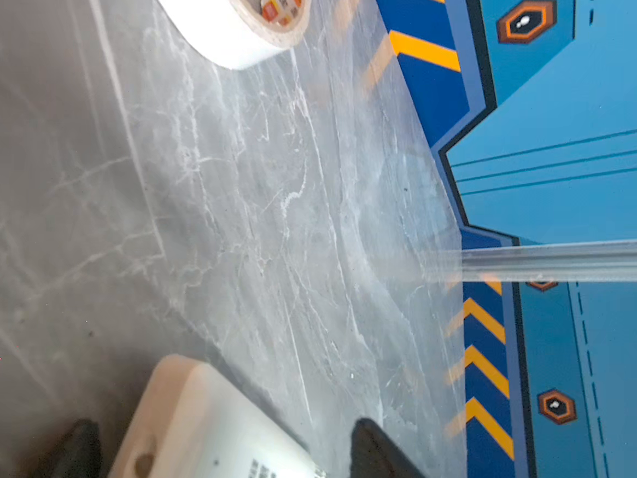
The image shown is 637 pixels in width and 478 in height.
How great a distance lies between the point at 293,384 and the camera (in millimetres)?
185

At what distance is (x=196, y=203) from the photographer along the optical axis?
0.132 metres

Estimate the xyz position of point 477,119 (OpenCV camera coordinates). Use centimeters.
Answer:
(18.2, -13.7, 50.9)

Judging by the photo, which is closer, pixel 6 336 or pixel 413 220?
pixel 6 336

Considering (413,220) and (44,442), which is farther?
(413,220)

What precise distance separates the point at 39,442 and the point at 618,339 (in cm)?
79.6

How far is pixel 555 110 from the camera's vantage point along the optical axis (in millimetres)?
494

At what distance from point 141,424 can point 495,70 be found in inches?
18.77

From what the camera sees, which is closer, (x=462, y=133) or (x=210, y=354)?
(x=210, y=354)

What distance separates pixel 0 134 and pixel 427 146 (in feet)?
1.706

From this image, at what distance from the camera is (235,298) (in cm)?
14.9

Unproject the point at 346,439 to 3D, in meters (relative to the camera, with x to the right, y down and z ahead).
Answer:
(0.013, 0.114, 0.236)

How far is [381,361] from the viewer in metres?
0.303

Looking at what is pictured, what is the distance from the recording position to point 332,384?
225 mm

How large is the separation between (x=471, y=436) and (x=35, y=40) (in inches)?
30.39

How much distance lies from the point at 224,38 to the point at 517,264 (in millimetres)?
742

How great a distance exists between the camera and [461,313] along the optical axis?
655mm

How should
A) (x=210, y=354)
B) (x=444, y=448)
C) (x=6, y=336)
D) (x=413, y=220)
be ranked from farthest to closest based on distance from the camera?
(x=444, y=448), (x=413, y=220), (x=210, y=354), (x=6, y=336)

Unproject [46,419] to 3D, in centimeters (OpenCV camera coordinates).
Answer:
(-6.7, 4.2, 7.8)

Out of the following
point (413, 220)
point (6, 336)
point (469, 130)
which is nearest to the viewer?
point (6, 336)

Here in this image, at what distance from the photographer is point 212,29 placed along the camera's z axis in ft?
0.422

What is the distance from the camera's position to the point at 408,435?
35.2 centimetres

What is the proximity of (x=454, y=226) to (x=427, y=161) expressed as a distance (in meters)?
0.181
